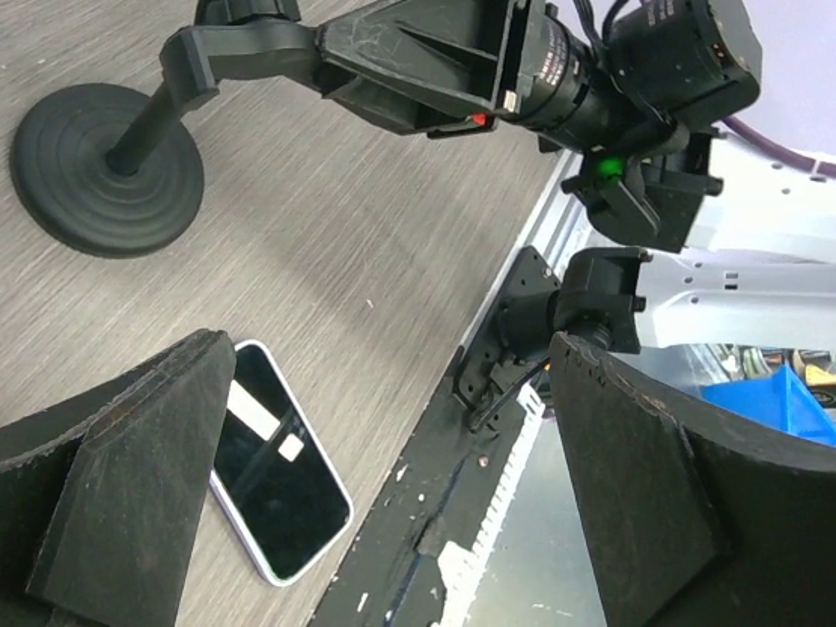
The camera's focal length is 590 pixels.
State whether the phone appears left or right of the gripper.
left
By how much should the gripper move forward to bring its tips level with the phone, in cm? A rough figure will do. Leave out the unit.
5
